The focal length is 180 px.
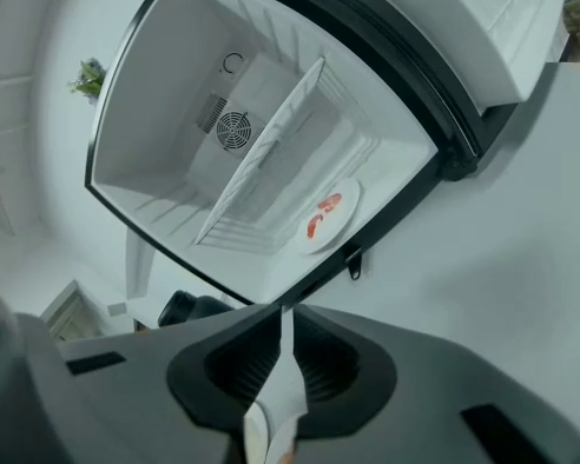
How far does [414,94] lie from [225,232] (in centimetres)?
41.0

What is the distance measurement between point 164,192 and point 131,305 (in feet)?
6.936

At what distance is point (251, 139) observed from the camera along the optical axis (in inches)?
14.57

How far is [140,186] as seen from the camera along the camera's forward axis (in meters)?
0.299

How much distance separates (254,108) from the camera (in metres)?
0.335

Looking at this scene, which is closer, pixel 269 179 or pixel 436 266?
pixel 436 266

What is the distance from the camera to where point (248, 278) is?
1.150ft

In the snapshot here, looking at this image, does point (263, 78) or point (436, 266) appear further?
point (263, 78)

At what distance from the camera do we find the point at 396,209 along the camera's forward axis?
222 millimetres

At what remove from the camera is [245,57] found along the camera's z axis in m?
0.274

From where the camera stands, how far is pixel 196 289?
1.336 metres

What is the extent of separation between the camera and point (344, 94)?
22.4 centimetres

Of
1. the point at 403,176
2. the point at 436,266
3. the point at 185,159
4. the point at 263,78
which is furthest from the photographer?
the point at 185,159

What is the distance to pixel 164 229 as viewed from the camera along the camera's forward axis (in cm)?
28.9

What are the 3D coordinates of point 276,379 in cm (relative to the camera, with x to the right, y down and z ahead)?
(-2.3, 25.9, 26.3)

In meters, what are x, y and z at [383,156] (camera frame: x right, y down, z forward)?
(0.155, -0.124, 0.258)

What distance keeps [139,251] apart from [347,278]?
163.0cm

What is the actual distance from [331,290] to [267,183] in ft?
0.944

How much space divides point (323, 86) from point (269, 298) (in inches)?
15.78

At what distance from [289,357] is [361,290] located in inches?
6.81

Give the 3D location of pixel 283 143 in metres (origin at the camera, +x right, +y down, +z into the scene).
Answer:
(-0.014, -0.201, 0.374)

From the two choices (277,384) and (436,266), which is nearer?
(436,266)

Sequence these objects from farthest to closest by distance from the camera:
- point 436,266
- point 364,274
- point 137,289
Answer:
point 137,289, point 364,274, point 436,266
